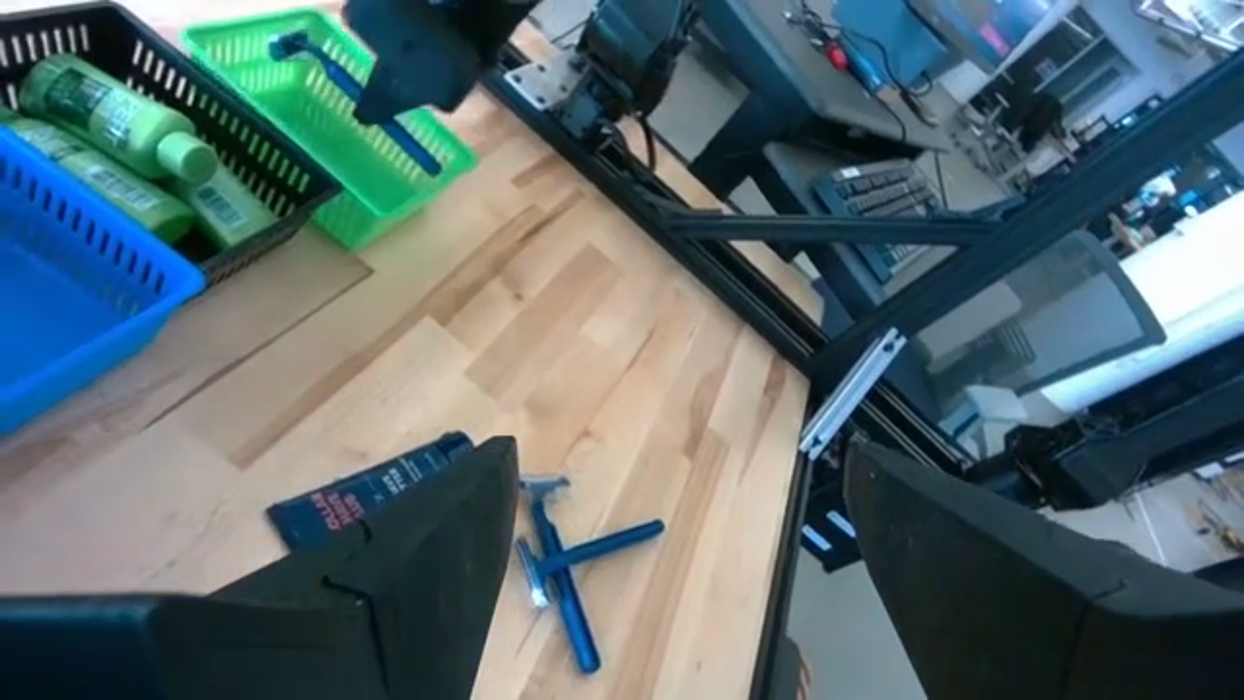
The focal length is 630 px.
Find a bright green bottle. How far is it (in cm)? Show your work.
Location: (127, 125)
Edges: (104, 152), (136, 94)
Apparent size = √((136 - 104)² + (152 - 94)²) = 66 px
Real size ≈ 3.3 cm
Distance = focal length · real size / apparent size = 630 · 3.3 / 66 = 31.5 cm
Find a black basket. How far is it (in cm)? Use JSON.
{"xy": [92, 30], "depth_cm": 33.6}
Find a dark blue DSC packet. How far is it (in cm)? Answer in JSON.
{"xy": [308, 516], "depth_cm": 30.4}
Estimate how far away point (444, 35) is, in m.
0.325
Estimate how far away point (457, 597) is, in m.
0.077
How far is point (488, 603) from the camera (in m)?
0.090
